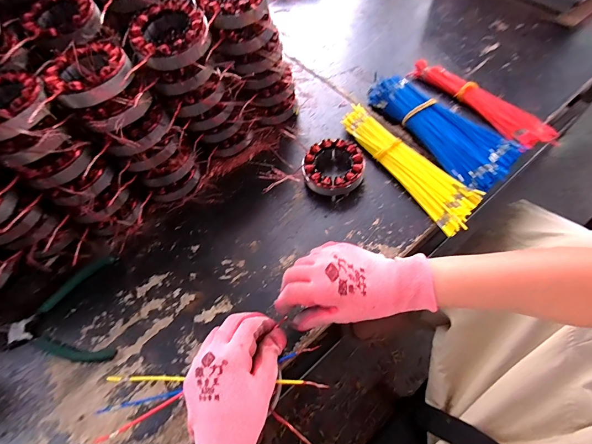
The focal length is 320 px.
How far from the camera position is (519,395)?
38.1 cm

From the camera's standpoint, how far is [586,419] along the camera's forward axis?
1.134 feet

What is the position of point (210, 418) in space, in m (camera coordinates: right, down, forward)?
(-0.071, 0.163, 0.263)

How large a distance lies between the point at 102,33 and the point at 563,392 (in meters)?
0.677

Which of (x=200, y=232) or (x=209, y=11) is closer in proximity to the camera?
(x=209, y=11)

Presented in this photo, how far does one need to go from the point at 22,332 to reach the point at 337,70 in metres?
0.610

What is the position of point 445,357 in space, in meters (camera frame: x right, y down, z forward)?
(0.209, 0.189, 0.435)

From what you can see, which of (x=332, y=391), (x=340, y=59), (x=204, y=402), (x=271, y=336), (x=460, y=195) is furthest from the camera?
(x=332, y=391)

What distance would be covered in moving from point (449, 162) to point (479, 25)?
0.373 meters

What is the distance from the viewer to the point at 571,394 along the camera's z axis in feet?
1.168

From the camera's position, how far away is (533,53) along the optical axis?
1.887ft

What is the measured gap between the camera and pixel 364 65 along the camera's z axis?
23.30 inches

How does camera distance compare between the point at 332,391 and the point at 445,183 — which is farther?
the point at 332,391

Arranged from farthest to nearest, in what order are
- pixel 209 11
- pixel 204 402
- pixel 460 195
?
1. pixel 460 195
2. pixel 209 11
3. pixel 204 402

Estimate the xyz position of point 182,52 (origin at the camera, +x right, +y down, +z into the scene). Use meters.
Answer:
(-0.124, -0.185, 0.360)

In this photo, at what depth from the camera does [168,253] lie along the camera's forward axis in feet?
1.440

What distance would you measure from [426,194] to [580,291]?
0.676ft

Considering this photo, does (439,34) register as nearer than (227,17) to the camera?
No

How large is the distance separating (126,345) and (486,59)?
72.7 centimetres

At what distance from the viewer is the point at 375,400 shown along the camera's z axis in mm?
775

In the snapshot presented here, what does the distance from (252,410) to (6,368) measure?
321 millimetres

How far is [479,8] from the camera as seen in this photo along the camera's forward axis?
64.3cm

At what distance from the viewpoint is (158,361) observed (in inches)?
14.36
